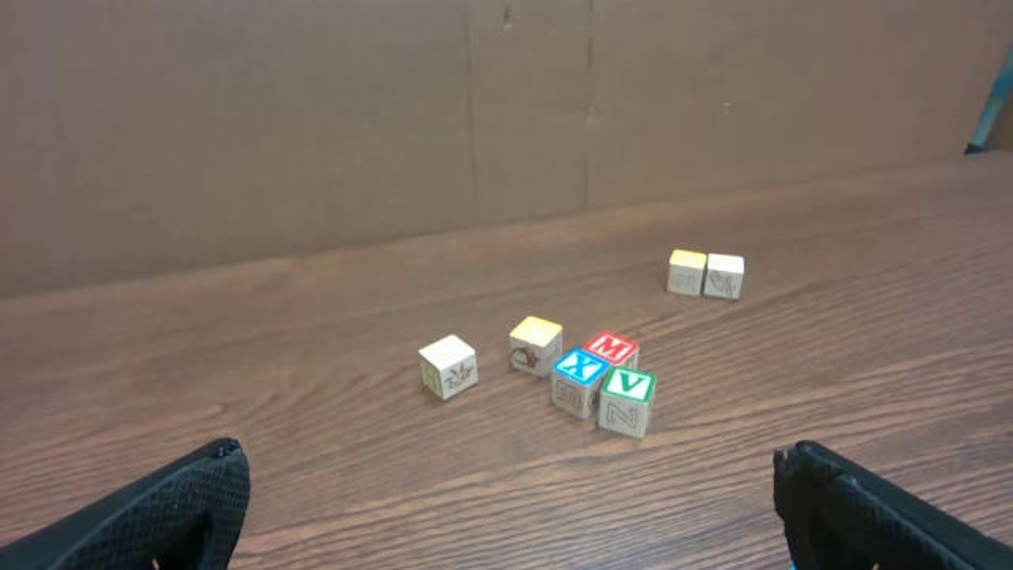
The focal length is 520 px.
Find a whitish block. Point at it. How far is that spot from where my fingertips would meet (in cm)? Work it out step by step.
Where the fingertips would meet: at (503, 468), depth ≈ 9.5 cm
Whitish block: at (448, 355), depth ≈ 36.2 cm
Ahead = object depth − fingertip depth = 36.2 − 9.5 = 26.7 cm
Right of the fingertips ≈ -4.1 cm
Down from the fingertips ≈ 1.5 cm
Total distance = √(ahead² + right² + down²) = √(26.7² + (-4.1)² + 1.5²) = 27.1 cm
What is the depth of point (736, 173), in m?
0.723
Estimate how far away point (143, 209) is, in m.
0.546
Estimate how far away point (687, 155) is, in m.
0.688
